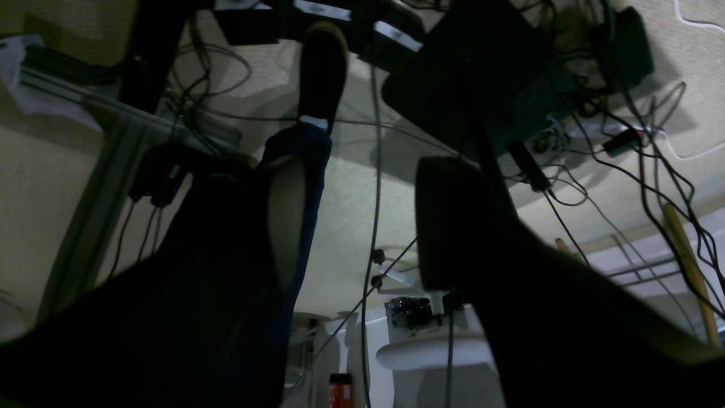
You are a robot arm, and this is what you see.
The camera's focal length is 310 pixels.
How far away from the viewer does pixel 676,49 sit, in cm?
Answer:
26.6
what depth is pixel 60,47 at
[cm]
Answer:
23.7
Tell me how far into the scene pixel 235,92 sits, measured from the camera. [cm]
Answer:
28.0
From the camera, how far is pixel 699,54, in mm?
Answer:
271
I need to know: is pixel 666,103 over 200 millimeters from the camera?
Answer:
Yep.
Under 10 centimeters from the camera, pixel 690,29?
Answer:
Nope.
